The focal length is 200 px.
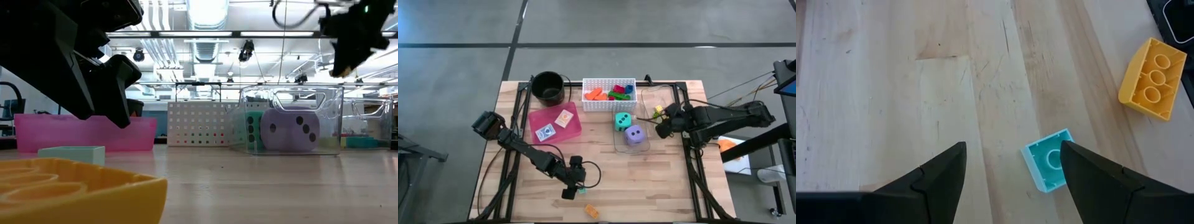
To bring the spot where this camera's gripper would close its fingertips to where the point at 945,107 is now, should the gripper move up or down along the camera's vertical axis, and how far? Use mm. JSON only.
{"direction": "up", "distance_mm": 24}

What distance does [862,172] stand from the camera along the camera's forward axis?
139mm

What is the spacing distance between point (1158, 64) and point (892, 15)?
229mm

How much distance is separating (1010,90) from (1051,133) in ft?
0.16

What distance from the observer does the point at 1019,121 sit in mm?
159

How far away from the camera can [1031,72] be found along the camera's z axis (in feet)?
0.56

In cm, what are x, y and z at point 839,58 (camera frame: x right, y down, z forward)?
(-12.7, -4.5, 16.0)

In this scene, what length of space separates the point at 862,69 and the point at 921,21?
0.06 meters

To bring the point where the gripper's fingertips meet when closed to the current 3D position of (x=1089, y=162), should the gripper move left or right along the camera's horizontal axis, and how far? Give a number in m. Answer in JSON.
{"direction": "right", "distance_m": 0.026}

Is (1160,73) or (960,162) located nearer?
(960,162)

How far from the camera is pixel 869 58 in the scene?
0.532 ft

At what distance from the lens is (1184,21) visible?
171 millimetres

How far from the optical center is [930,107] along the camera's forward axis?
155 millimetres

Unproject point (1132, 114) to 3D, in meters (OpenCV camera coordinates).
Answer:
(0.114, 0.000, 0.168)

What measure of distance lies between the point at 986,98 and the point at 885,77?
8.1 cm

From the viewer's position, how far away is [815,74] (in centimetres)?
15.5

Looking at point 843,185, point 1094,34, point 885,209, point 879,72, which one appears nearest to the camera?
point 885,209

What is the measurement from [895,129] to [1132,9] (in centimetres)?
24.5

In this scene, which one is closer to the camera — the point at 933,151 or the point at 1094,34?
the point at 933,151

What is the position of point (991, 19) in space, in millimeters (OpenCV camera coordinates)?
(-5, -86, 182)

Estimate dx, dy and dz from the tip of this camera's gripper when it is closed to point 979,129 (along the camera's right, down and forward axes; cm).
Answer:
(-2.3, -0.7, 4.5)

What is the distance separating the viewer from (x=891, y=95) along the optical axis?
15.5 centimetres

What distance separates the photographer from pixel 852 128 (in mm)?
146

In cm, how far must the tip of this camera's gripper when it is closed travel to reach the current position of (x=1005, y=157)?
4.3

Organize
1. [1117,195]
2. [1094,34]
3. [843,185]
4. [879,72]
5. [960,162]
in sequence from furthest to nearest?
[1094,34]
[879,72]
[843,185]
[960,162]
[1117,195]

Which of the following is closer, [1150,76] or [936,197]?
[936,197]

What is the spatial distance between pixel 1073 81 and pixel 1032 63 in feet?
0.13
